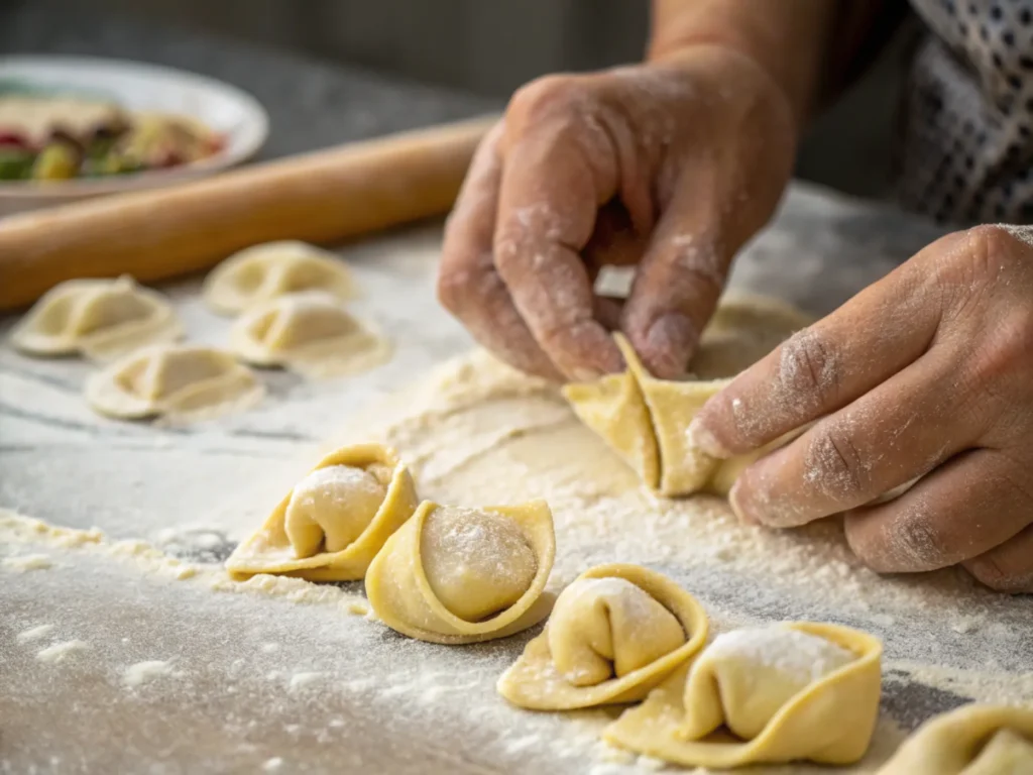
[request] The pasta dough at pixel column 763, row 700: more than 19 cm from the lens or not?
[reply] yes
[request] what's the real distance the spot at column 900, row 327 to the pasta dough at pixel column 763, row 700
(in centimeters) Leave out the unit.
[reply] 8.1
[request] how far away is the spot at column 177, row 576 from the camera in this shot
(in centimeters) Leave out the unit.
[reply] 38.9
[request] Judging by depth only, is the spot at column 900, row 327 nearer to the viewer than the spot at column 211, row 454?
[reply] yes
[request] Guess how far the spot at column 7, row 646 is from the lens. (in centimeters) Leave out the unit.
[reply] 36.5
